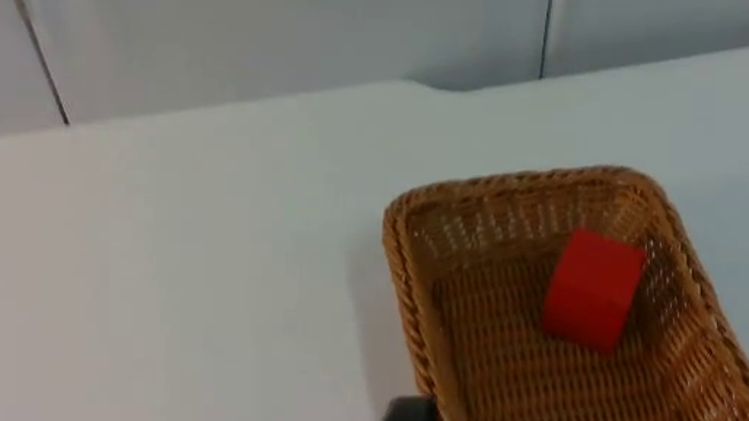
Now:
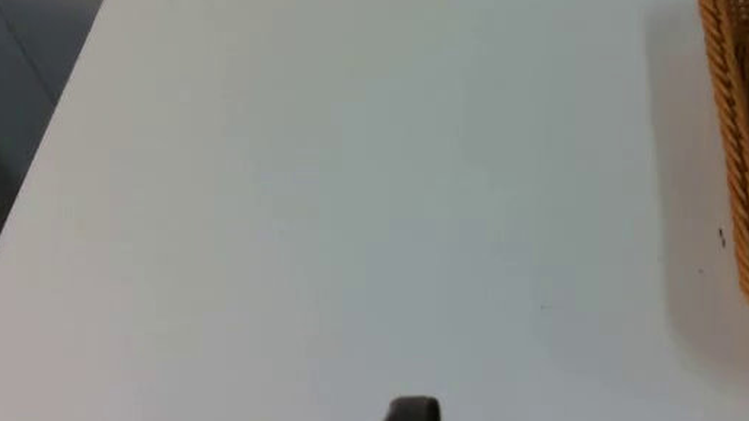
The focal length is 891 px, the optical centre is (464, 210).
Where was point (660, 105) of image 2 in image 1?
[369, 356]
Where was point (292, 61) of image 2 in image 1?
out of view
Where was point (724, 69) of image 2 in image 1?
[420, 343]
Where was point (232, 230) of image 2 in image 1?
out of view
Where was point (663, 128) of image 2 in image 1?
[375, 384]
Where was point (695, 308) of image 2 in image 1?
out of view
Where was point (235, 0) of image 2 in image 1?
out of view
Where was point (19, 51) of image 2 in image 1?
out of view
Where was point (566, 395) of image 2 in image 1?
out of view
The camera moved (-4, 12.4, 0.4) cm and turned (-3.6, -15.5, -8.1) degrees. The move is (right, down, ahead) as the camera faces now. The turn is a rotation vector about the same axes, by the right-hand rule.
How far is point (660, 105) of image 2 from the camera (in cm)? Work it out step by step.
Match in image 1: (369, 356)
Lens distortion: small
Without the rotation = (369, 356) rotated by (3.6, 15.5, 8.1) degrees = (595, 302)
Disparity in y = 302 - 105 = 197 px
Pixels from centre = 302 - 210 = 92 px
Depth = (focal length · move down - pixels from centre · move ahead) / disparity = (891 · 12.4 - 92 · 0.4) / 197 = (11048.4 - 36.8) / 197 = 11011.6 / 197 = 55.9 cm
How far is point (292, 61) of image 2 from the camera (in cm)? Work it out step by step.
Match in image 1: out of view, so can't triangulate
Depth ≈ 61.1 cm
